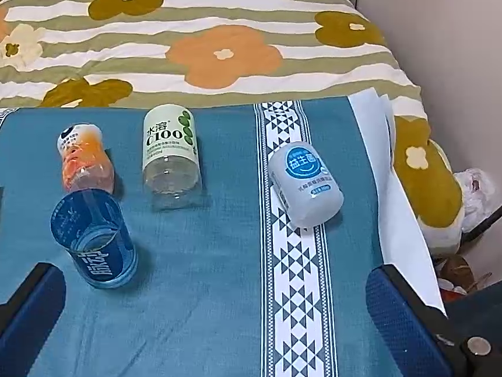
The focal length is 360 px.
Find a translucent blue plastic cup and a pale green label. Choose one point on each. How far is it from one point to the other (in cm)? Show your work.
Translucent blue plastic cup: at (87, 222), depth ≈ 33.7 cm
Pale green label: at (168, 125), depth ≈ 39.2 cm
Difference in the image plane ≈ 12.6 cm
Depth difference = 39.2 - 33.7 = 5.5 cm
Straight-line distance = √(difference in the image plane² + depth difference²) = √(12.6² + 5.5²) = 13.7 cm
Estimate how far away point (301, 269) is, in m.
0.34
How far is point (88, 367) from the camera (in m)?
0.28
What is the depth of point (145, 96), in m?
0.81
